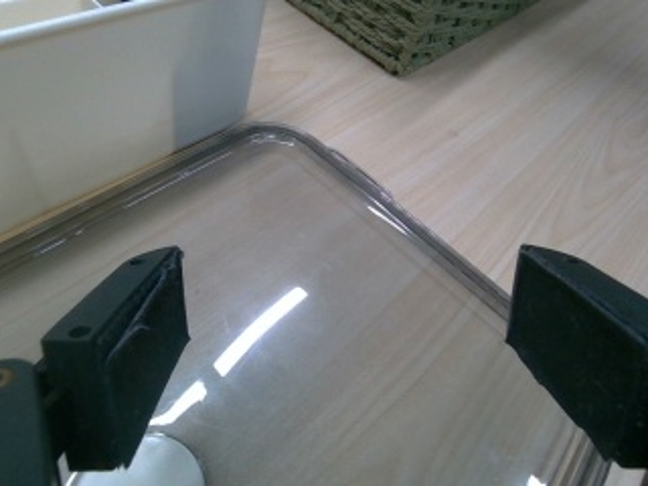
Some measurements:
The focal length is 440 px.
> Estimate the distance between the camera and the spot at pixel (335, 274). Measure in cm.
18.1 cm
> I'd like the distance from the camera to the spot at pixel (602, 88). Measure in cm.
32.8 cm
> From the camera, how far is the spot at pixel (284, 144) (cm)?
21.8 cm
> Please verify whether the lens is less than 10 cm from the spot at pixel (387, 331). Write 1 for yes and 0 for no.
0
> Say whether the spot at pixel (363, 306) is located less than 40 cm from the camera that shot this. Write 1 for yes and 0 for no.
1
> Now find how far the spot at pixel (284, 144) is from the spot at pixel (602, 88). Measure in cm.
25.8 cm
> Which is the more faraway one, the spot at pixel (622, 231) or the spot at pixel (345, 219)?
the spot at pixel (622, 231)
